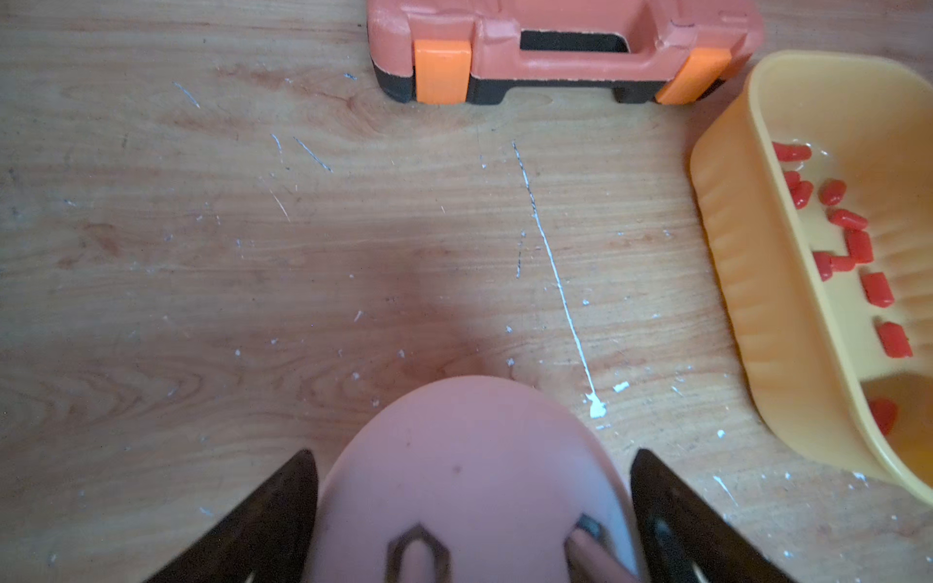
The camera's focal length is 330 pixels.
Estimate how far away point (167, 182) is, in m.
0.193
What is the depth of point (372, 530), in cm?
6.8
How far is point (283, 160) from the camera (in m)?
0.208
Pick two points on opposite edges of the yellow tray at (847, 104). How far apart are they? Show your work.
Actual size ≈ 23.6 cm
Edges: (811, 52), (811, 458)
Apparent size = 458 - 52 = 406 px
